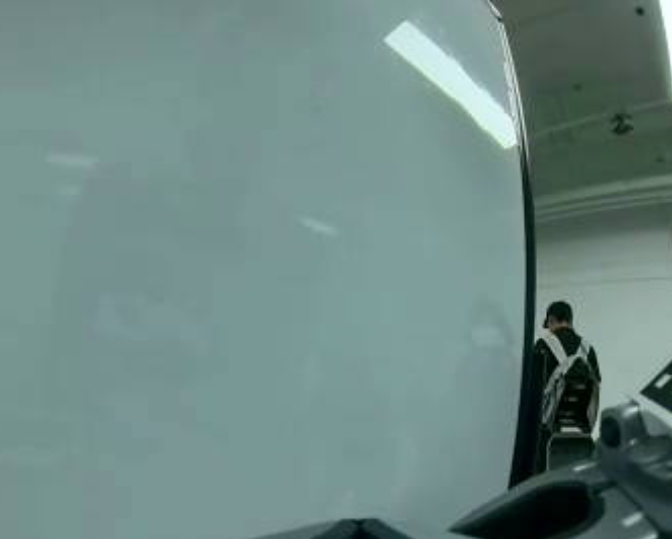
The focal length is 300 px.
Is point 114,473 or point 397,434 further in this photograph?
point 397,434

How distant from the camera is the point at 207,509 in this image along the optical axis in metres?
0.09

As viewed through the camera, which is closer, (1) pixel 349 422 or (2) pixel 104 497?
(2) pixel 104 497

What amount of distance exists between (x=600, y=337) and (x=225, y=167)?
2.74 metres

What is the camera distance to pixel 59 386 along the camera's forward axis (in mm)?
72

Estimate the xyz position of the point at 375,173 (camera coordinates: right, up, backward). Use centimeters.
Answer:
(2.1, 5.4, -17.2)

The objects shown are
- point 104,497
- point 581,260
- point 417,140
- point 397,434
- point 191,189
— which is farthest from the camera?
point 581,260

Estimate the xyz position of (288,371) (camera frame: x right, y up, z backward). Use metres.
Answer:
(-0.020, -0.042, -0.121)

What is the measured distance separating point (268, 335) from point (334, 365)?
0.04m

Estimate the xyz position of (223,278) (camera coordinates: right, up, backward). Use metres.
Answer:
(-0.043, -0.002, -0.115)

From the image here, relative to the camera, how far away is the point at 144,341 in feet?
0.30

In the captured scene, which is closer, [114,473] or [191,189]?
[114,473]

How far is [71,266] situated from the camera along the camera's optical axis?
8.4 centimetres

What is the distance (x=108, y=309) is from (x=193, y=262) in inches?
1.33

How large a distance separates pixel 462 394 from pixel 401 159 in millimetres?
159

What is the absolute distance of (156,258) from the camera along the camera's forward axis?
10.2cm

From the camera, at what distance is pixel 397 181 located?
7.18 inches

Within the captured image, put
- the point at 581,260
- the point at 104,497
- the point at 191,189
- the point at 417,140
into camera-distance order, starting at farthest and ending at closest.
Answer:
the point at 581,260 → the point at 417,140 → the point at 191,189 → the point at 104,497

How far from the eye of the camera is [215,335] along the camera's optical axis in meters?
0.11

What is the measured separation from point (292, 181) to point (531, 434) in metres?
0.30

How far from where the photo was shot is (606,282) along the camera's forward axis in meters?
1.99

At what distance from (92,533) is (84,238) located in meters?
0.10

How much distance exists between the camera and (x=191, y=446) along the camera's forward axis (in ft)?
0.30
